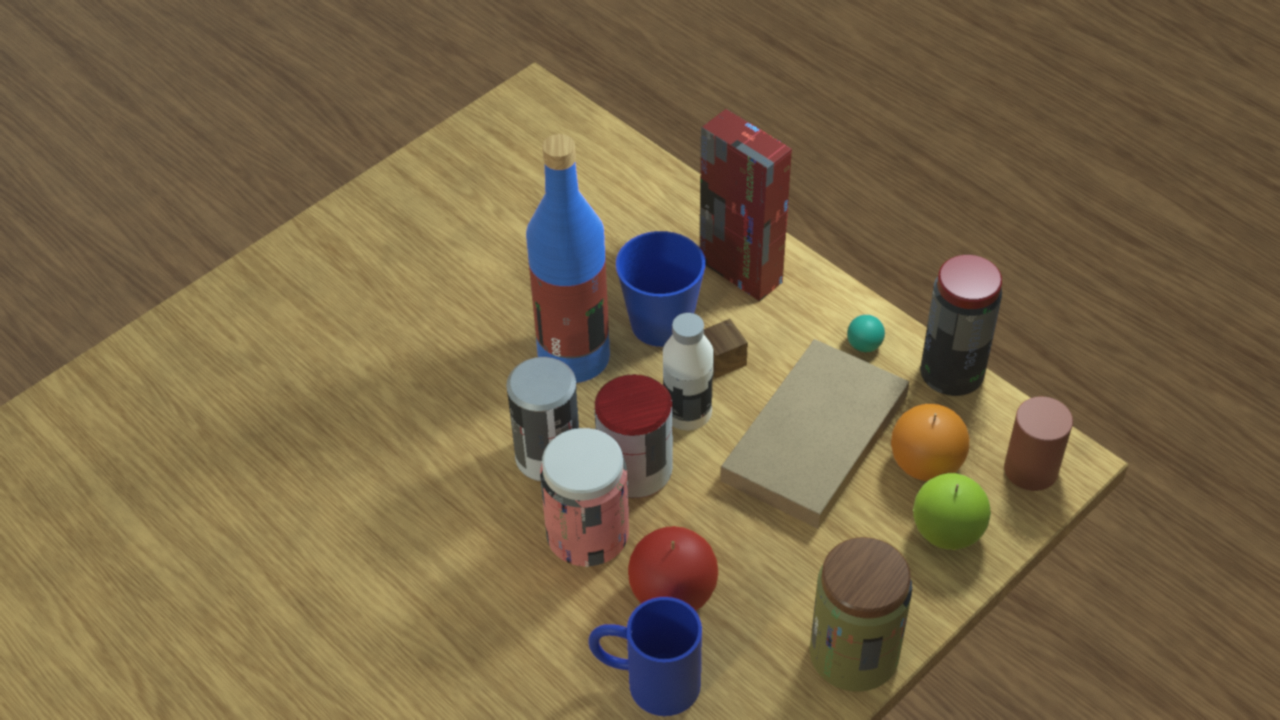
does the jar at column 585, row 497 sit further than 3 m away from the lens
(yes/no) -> no
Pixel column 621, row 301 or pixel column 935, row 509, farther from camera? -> pixel column 621, row 301
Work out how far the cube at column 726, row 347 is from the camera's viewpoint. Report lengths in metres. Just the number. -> 1.78
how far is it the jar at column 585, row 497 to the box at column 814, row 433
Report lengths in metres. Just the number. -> 0.28
